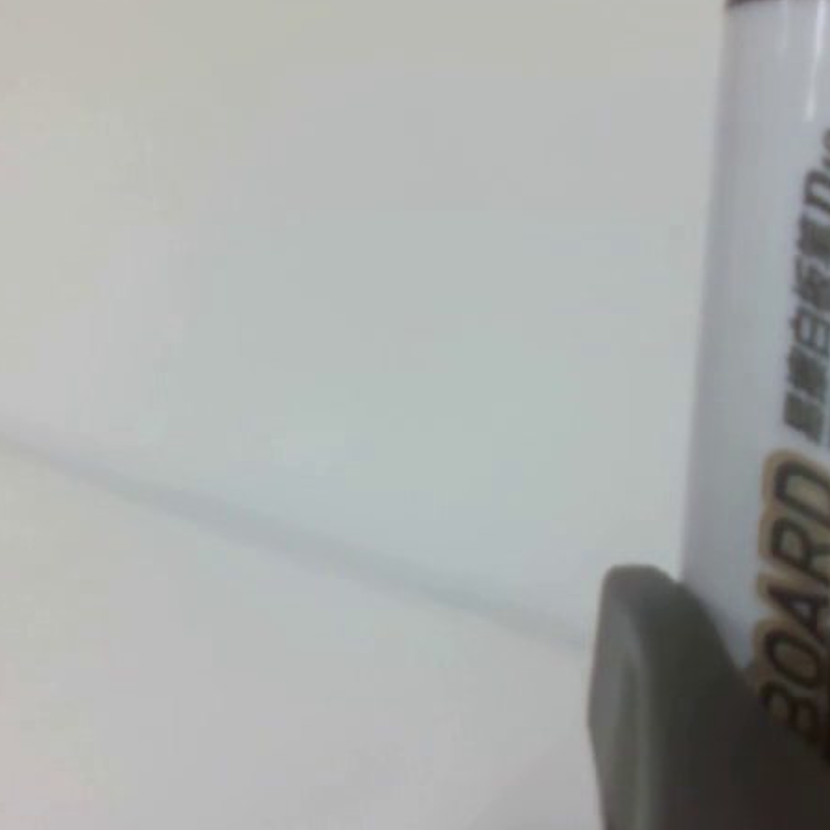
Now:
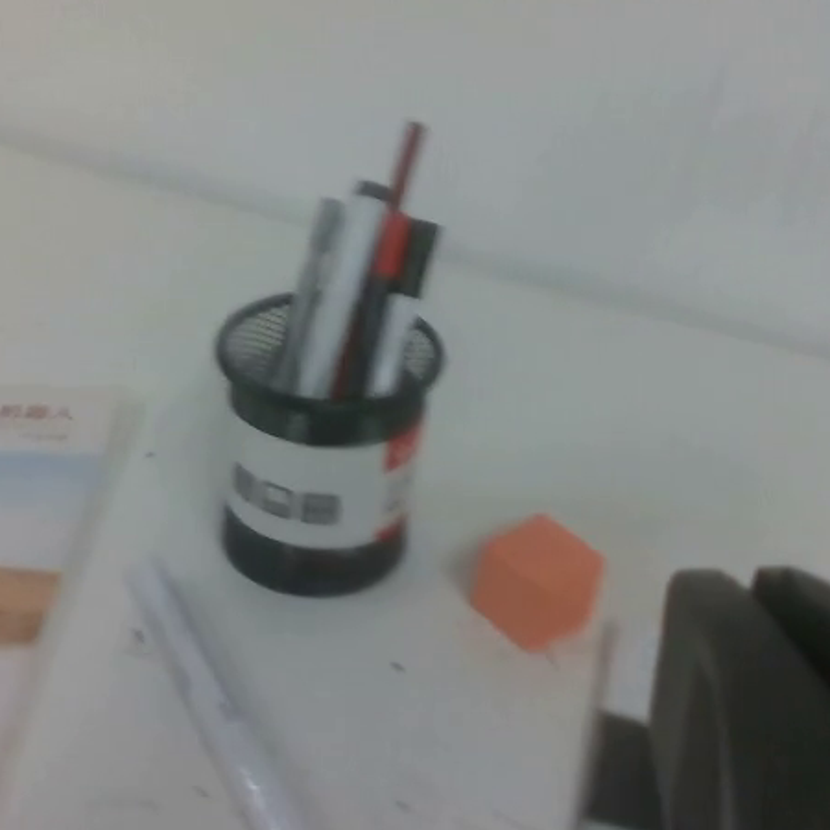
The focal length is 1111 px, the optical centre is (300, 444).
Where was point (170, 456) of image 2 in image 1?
out of view
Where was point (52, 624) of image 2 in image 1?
out of view
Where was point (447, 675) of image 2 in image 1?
out of view
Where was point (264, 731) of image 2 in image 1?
out of view
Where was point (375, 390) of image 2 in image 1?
out of view
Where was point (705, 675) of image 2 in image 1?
on the gripper
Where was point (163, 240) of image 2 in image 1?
[377, 643]
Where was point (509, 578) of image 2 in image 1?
out of view
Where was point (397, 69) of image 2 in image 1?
[662, 466]
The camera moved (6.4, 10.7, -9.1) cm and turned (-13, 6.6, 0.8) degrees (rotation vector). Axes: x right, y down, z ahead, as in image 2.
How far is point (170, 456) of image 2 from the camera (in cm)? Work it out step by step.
Same point in image 1: out of view, so can't triangulate
Depth ≈ 55.7 cm
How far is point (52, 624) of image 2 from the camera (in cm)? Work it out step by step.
Same point in image 1: out of view, so can't triangulate
Depth ≈ 45.5 cm
